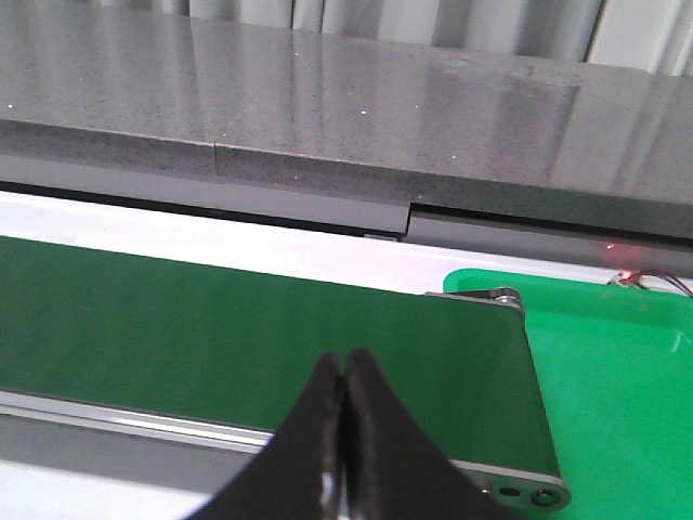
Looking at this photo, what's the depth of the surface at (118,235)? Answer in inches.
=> I'd estimate 23.0in.
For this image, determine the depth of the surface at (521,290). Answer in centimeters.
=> It's about 52.2cm away.
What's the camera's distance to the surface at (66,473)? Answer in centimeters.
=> Looks like 34.8cm.
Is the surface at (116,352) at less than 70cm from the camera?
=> yep
